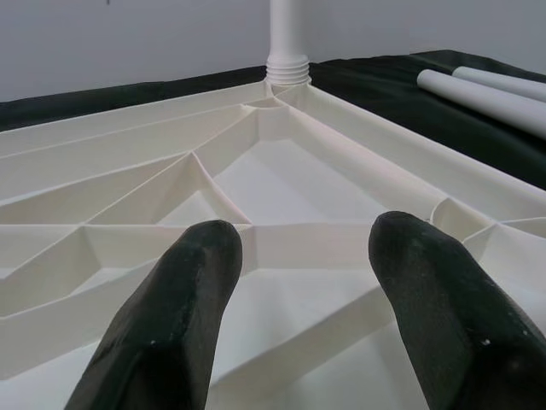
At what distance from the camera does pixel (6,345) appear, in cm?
about 15.3 cm
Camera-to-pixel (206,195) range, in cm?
about 26.7 cm
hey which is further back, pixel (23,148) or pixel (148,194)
pixel (23,148)
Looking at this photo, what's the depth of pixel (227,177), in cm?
about 30.0 cm
